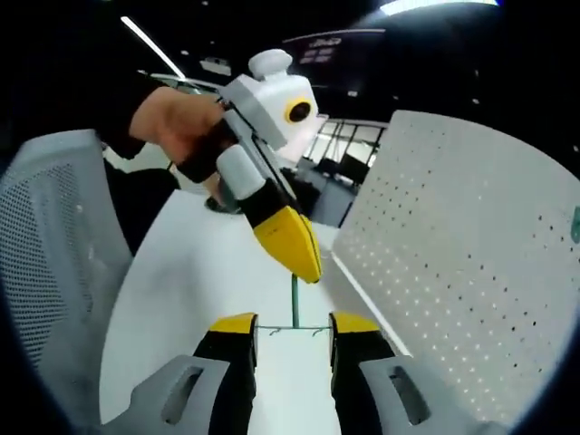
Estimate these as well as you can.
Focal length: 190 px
**distance from the pegboard at (453, 263) to the white table at (195, 272)?**
35.6 centimetres

**distance from the surface at (440, 154) to the surface at (208, 121)?**
32.6 centimetres

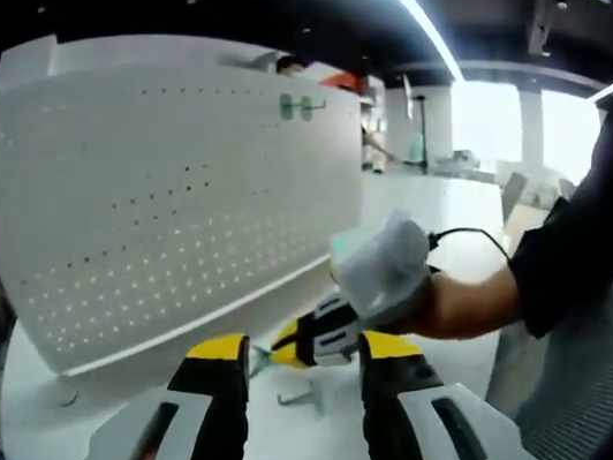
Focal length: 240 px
**distance from the white bench at (446, 256) to the white perforated mounting board at (175, 186)?**
55.8 centimetres

**distance from the small green metal hook at (259, 359) to the surface at (120, 206)?**
25.0 centimetres

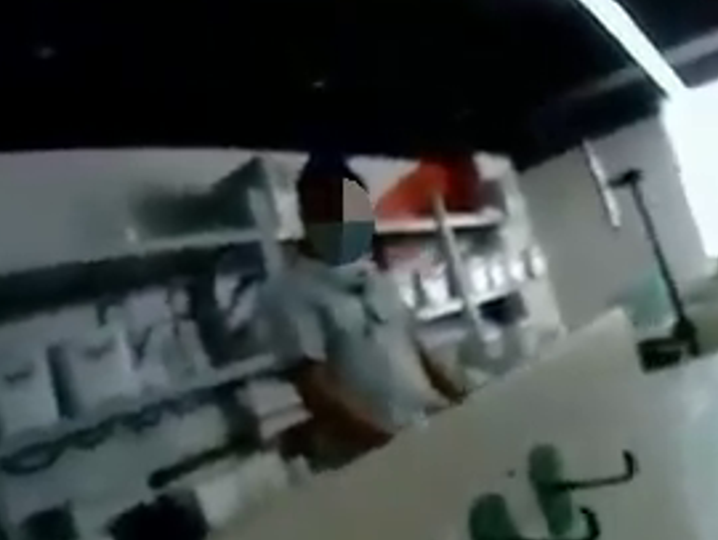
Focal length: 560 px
**distance from the surface at (604, 41) to the surface at (642, 136)?**
111.8 centimetres

**distance from the surface at (259, 381) to the surface at (578, 219)?**
322.9 centimetres

